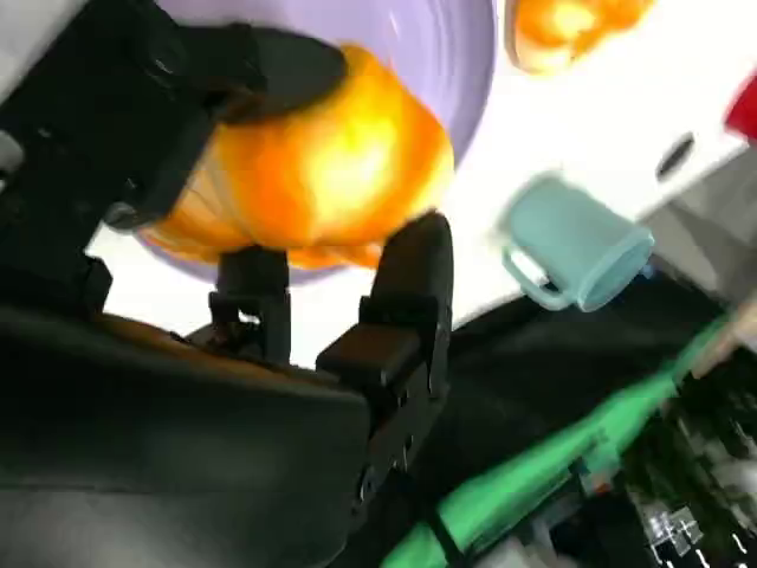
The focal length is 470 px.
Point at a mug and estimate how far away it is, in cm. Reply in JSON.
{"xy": [589, 249], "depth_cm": 36.0}
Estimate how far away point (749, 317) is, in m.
1.537
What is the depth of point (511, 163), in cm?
36.4
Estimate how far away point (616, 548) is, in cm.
274.1
